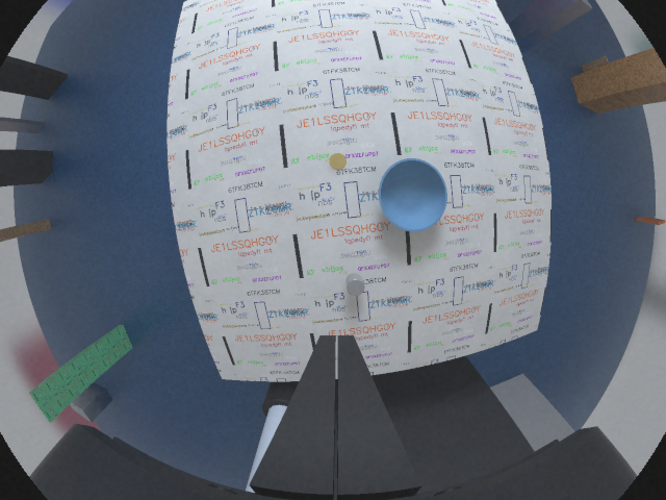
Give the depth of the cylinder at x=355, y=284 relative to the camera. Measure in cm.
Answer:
32.9 centimetres
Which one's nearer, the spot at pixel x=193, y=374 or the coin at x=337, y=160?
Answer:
the coin at x=337, y=160
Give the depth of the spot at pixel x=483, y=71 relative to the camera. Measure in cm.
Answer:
28.0 centimetres
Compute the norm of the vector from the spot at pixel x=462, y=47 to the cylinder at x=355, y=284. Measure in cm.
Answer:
47.0 centimetres
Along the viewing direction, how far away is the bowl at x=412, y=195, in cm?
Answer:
32.8 centimetres
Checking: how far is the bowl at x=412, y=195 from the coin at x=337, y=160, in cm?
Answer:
12.0 centimetres
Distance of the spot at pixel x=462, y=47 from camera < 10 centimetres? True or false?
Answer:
false
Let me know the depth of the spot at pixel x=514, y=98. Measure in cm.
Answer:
28.7 centimetres
